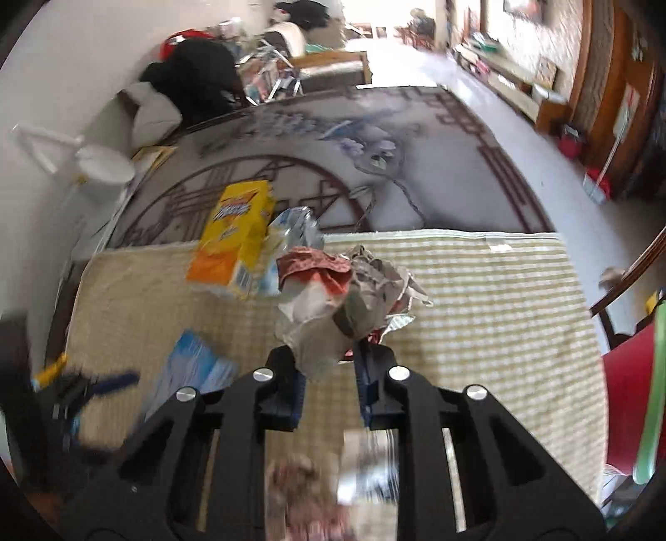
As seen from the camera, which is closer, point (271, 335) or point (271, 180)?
point (271, 335)

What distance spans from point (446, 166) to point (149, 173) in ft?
1.894

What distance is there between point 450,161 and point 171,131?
66.9 cm

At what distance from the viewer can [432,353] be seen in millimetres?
185

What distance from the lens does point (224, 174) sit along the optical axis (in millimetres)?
368

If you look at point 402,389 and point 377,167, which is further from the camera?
point 377,167

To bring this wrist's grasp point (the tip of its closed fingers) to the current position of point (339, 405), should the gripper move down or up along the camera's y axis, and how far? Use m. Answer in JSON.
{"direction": "down", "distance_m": 0.075}

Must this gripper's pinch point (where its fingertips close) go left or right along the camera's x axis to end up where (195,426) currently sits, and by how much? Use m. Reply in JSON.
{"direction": "left", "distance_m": 0.040}

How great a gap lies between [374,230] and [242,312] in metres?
0.155

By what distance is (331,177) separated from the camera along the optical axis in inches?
12.39

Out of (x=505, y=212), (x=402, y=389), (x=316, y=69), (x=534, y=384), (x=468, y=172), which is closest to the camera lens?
(x=402, y=389)

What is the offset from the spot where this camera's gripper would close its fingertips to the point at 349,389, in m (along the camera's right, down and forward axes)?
(0.013, 0.063, 0.053)

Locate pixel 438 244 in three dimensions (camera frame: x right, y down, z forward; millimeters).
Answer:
(106, -17, 236)

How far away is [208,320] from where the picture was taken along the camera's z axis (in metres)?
0.233

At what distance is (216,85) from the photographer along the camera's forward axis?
0.600 m

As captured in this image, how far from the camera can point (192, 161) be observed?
0.423m

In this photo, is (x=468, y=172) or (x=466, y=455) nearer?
(x=466, y=455)

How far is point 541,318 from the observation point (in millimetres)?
175

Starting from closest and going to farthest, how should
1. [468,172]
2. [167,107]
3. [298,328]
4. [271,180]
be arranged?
[298,328]
[468,172]
[271,180]
[167,107]

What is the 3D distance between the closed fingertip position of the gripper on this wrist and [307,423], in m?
0.101

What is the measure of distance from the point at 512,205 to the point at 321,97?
1.432 feet

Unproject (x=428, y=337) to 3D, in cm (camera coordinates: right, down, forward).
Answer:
(8.0, 6.3, 19.3)

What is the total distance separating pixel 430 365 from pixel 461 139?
33.3cm

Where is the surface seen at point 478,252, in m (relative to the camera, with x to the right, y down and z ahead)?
(0.147, -0.008, 0.223)

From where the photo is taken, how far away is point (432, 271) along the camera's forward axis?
8.79 inches

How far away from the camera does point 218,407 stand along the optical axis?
66 mm

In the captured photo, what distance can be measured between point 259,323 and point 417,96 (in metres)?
0.504
